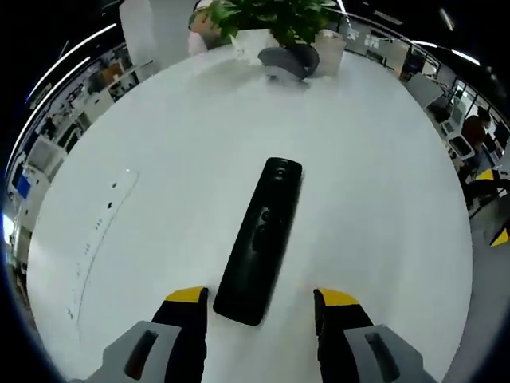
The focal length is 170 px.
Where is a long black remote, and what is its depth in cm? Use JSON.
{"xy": [241, 301], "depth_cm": 11.0}
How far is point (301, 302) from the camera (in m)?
0.119
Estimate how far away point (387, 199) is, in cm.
16.2
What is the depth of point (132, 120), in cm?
26.6
